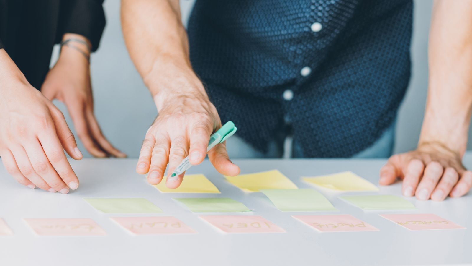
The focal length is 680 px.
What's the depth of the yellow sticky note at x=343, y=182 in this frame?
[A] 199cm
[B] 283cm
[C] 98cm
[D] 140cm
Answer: C
